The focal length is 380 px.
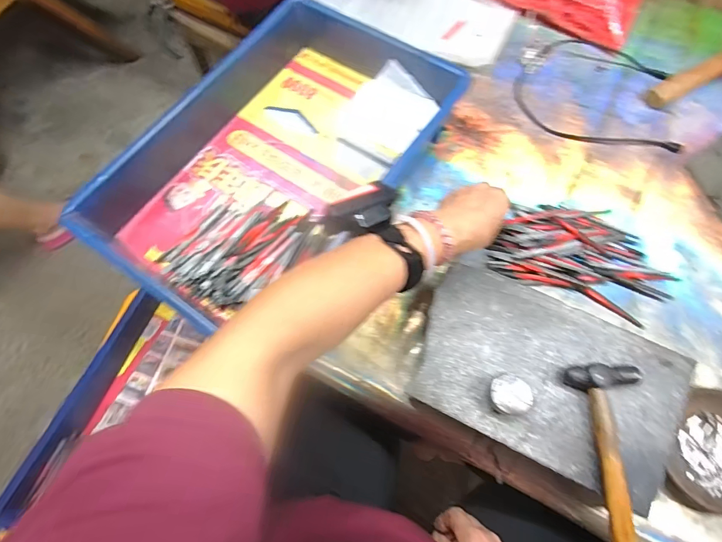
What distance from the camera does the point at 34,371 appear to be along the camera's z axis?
3.376 ft

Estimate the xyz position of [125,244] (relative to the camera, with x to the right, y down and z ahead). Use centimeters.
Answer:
(-29.4, -3.2, 48.4)

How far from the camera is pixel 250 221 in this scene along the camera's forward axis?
1.563ft

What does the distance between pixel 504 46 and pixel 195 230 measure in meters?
0.519

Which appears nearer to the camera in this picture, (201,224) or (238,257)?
(238,257)

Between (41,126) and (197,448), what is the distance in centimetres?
160.5

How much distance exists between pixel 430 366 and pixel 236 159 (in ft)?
1.239

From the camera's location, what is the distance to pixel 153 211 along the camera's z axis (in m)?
0.501

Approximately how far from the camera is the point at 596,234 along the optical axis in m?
0.433

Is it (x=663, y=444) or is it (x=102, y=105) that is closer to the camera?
(x=663, y=444)

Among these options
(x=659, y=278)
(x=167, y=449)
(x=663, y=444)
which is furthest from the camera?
(x=659, y=278)

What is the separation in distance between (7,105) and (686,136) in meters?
1.893

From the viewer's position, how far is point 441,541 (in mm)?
418

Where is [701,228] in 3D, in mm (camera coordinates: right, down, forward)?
(443, -55, 483)

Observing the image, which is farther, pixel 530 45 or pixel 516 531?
pixel 530 45

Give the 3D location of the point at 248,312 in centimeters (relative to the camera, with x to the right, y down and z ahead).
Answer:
(-7.7, 3.0, 26.4)

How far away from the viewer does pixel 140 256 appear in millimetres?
483

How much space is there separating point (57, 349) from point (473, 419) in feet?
3.802

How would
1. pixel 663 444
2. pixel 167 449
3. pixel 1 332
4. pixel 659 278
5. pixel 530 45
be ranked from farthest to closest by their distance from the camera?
pixel 1 332
pixel 530 45
pixel 659 278
pixel 663 444
pixel 167 449

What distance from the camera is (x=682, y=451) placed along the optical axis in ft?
1.215

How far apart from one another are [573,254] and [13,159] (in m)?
1.653

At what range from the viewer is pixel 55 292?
107.4 centimetres

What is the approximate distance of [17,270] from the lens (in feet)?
3.666
